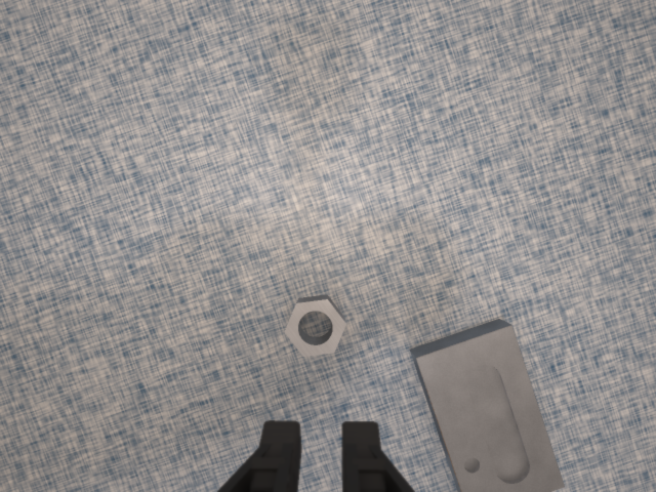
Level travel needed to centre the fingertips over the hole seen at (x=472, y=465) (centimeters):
15.6
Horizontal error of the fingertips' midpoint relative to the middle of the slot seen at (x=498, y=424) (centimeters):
15.1
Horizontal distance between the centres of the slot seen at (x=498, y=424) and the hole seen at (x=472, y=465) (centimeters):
3.5
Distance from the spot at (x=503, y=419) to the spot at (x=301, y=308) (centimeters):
16.8
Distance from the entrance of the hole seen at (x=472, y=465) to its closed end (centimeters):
0.3
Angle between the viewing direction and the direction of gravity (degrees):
2
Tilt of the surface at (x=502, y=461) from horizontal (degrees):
0
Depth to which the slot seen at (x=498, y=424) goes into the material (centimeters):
0.3
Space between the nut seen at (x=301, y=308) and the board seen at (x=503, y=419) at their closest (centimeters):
5.5
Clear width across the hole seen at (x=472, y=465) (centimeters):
1.1
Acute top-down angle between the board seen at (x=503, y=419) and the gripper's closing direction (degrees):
71
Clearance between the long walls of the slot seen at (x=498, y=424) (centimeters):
2.5
